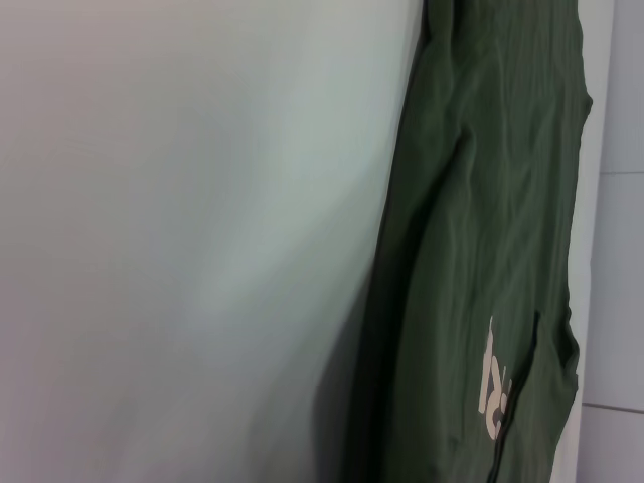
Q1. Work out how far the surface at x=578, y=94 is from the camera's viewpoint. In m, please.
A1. about 0.686 m

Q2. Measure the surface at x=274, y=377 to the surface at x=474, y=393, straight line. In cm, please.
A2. about 20.2 cm

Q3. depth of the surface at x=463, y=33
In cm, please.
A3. about 26.9 cm

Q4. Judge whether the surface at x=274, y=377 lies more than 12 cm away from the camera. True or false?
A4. true

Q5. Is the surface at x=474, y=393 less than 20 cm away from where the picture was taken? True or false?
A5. false

